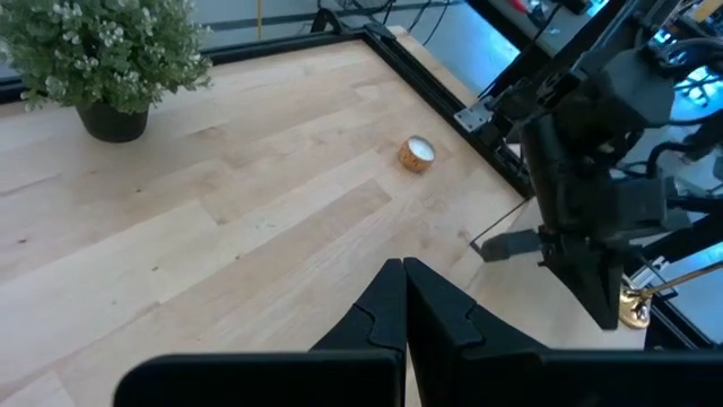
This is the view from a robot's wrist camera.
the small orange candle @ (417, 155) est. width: 6.3 centimeters
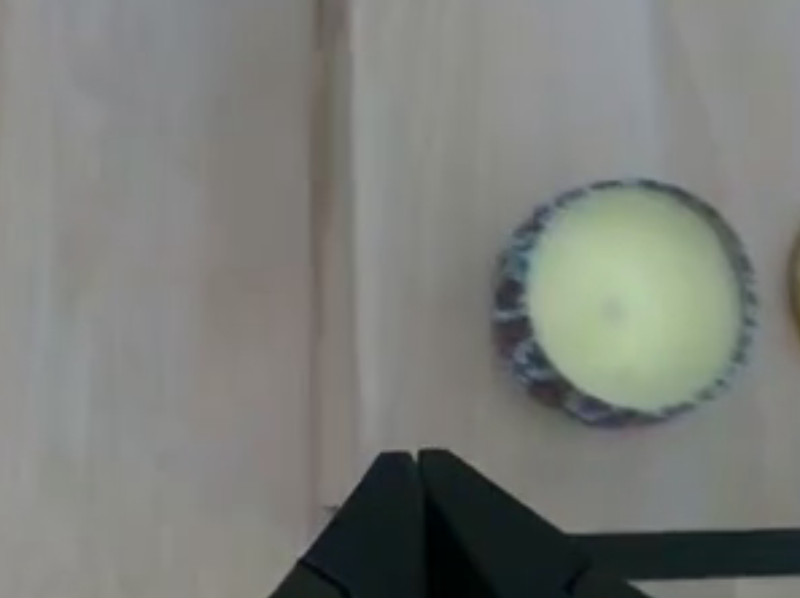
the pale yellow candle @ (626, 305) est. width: 6.3 centimeters
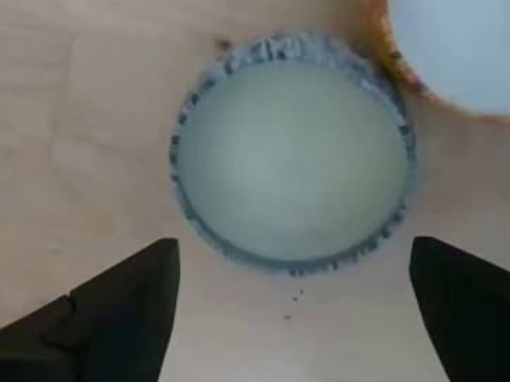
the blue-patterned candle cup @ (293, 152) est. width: 5.9 centimeters
